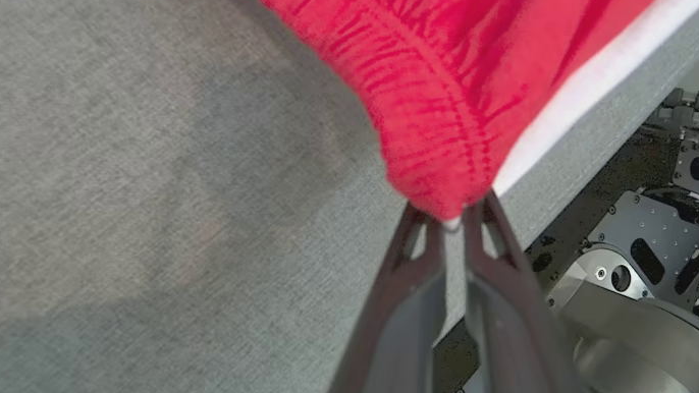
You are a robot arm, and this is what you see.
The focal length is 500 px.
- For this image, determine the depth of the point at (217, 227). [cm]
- 17.0 centimeters
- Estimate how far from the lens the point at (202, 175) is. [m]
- 0.165 meters
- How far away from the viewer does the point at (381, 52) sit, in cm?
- 11.6 centimeters
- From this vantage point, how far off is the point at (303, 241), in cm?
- 17.9 centimeters
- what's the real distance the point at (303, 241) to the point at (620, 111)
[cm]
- 14.8 centimeters
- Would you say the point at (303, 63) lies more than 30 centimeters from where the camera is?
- no
